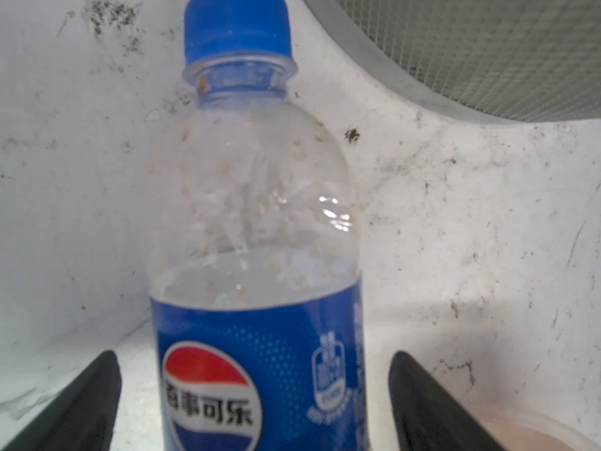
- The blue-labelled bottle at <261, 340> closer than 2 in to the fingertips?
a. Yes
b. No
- a
